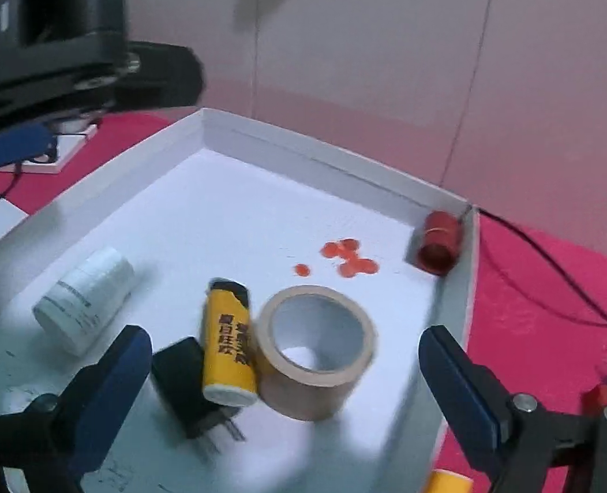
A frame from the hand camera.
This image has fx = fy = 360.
<question>How far is the point at (x=185, y=272) from where the picture was taken (mm)? Roughly is fine. Write numbers in words.</question>
<answer>two hundred eighteen millimetres</answer>
<question>Estimate the real-world distance between the point at (x=126, y=387) and the point at (x=423, y=94). Use mm. Roughly is fine. Write numbers in words.</question>
<answer>two hundred ninety-five millimetres</answer>
<question>For this image, determine the depth of the point at (x=66, y=174). Use mm. Roughly is fine. Write numbers in words.</question>
<answer>two hundred eighty-two millimetres</answer>
<question>Depth reading at the point at (x=141, y=209) (mm)? Roughly is fine. Write numbers in words.</question>
<answer>two hundred fifty-four millimetres</answer>
<question>Can you estimate how far the point at (x=187, y=280) is from the point at (x=141, y=209) (mm)? Roughly is fine. Write numbers in words.</question>
<answer>eighty-three millimetres</answer>
<question>Estimate how far from the lens the point at (x=196, y=283) is. Use mm. Roughly is fine. Write numbers in words.</question>
<answer>two hundred thirteen millimetres</answer>
<question>How much further away from here is the point at (x=187, y=280) than the point at (x=126, y=387) (mm)? Roughly is fine. Write numbers in words.</question>
<answer>one hundred twenty-eight millimetres</answer>
<question>For this image, determine the depth of the point at (x=423, y=94). Use mm. Roughly is fine. Write numbers in words.</question>
<answer>two hundred seventy-three millimetres</answer>
